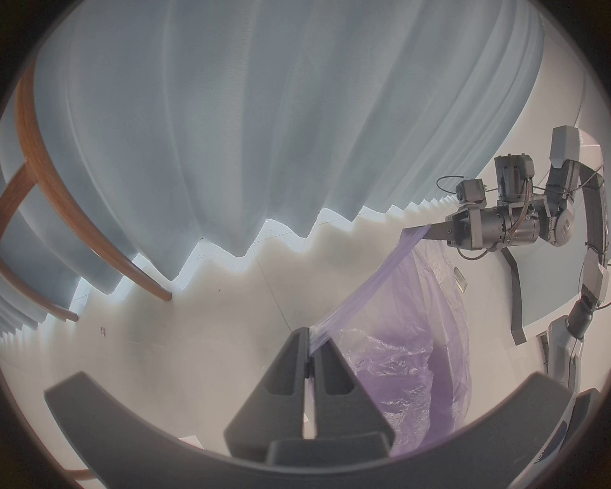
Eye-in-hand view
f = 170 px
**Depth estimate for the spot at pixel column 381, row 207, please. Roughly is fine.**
0.72 meters

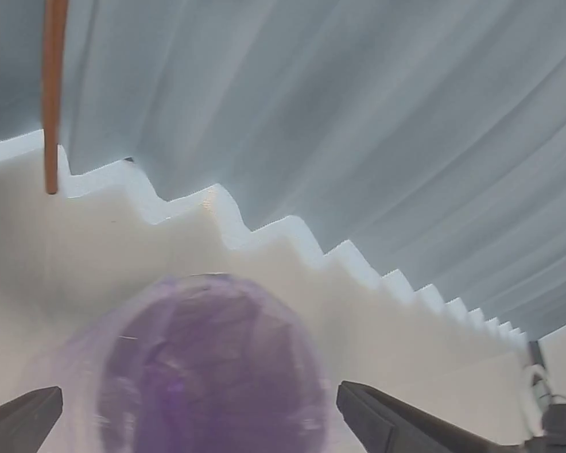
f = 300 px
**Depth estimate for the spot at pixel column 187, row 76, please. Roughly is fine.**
0.43 meters

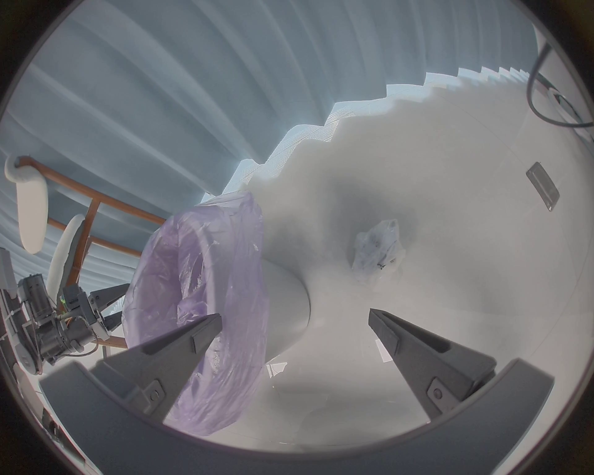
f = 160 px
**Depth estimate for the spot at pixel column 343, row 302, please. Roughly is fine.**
0.28 meters

